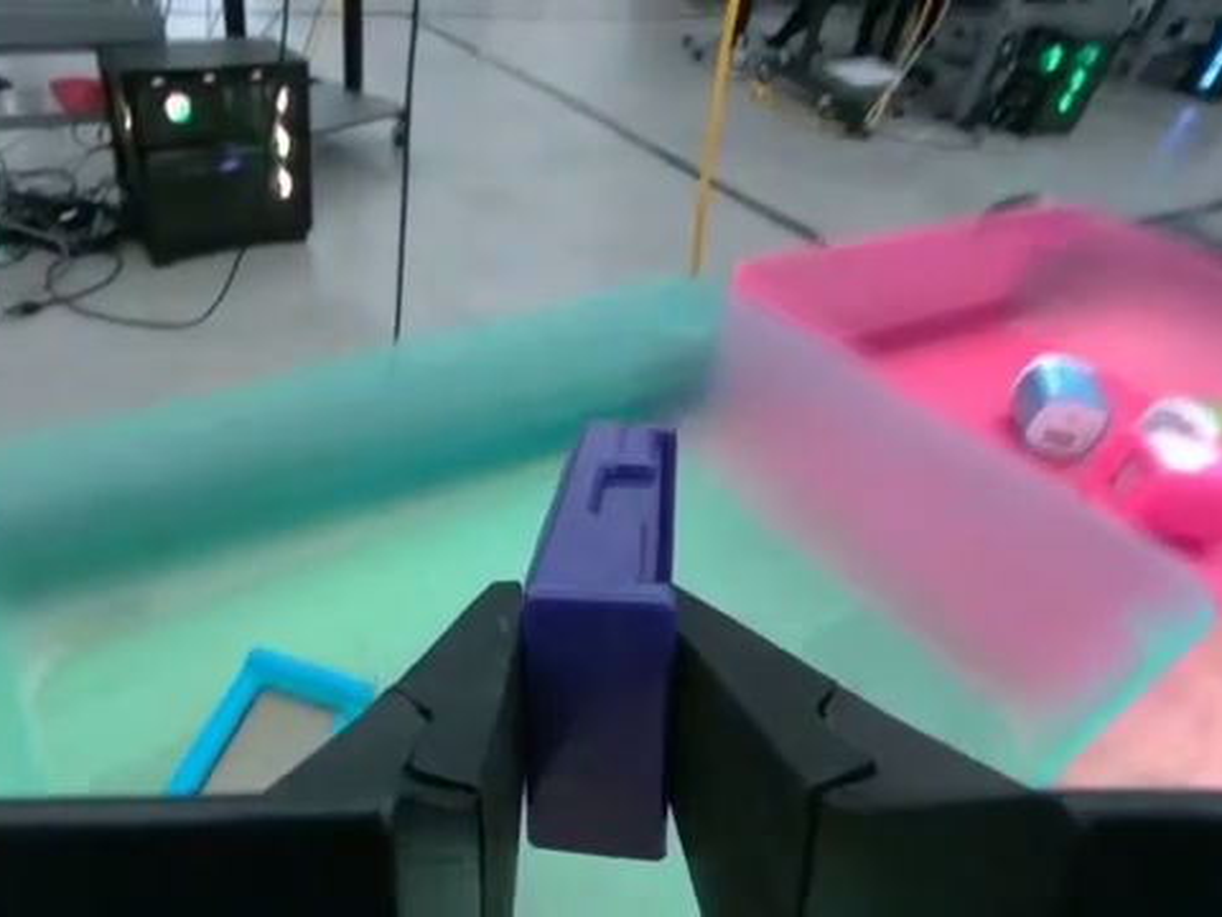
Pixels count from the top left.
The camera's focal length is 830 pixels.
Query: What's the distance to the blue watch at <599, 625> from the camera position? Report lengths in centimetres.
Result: ~8.4 centimetres
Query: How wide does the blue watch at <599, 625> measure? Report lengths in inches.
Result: ~0.6 inches
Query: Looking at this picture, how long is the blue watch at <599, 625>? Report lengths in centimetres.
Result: ~5.8 centimetres
